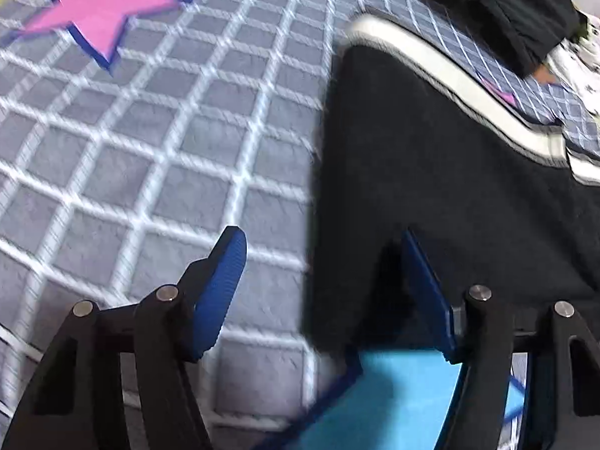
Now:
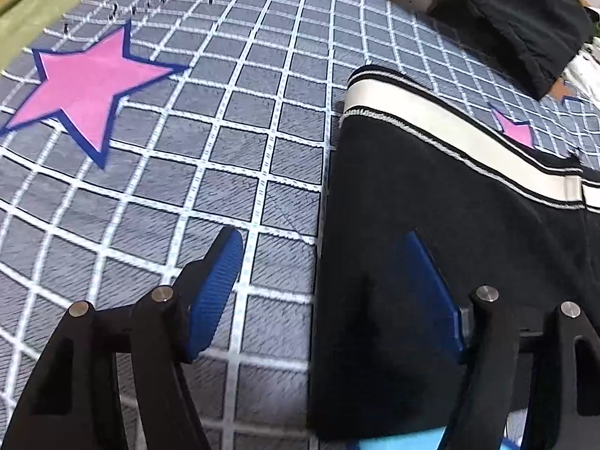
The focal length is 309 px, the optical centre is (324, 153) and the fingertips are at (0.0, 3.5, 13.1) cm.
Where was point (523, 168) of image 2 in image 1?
[509, 120]
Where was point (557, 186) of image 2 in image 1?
[542, 144]
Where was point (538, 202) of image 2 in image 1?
[524, 155]
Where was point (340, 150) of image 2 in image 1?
[340, 81]
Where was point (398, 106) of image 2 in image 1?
[395, 40]
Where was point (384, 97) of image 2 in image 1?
[384, 31]
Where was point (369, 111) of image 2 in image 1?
[368, 41]
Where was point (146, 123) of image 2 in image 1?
[155, 39]
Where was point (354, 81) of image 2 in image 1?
[355, 18]
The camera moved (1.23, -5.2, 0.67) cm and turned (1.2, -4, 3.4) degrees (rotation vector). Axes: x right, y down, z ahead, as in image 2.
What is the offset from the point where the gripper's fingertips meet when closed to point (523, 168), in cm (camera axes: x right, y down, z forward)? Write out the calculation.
Same point in image 1: (509, 120)
Lens distortion: too large to triangulate
Depth by eye: about 24.5 cm
Right of the camera: about 18.6 cm
Down from the camera: about 1.4 cm
Offset = (right, down, depth) - fingertips = (18.6, 1.4, 24.5) - (0.0, 3.5, 13.1) = (18.6, -2.1, 11.4) cm
Between the fingers? no
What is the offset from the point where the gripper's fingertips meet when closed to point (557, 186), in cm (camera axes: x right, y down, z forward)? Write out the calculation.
Same point in image 1: (542, 144)
Lens distortion: too large to triangulate
Depth by eye: about 24.9 cm
Right of the camera: about 23.9 cm
Down from the camera: about 3.4 cm
Offset = (right, down, depth) - fingertips = (23.9, 3.4, 24.9) - (0.0, 3.5, 13.1) = (23.9, -0.1, 11.8) cm
Between the fingers? no
